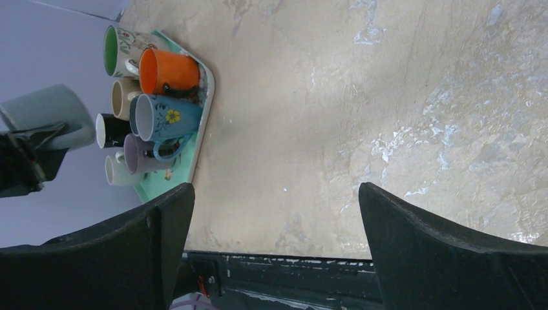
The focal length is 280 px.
Input: Would the yellow flower at <174, 116> need to move right or left in this photo to end up aligned with the gripper?
[1] right
[2] left
Output: [1] right
Input: If the camera-carrying gripper advances 500 millimeters, do the fingertips travel past the point even with the orange mug at <168, 71>?
[1] Yes
[2] No
Output: [1] Yes
Input: Gripper needs to line up with the orange mug at <168, 71>. Right or left?
[1] right
[2] left
Output: [2] left
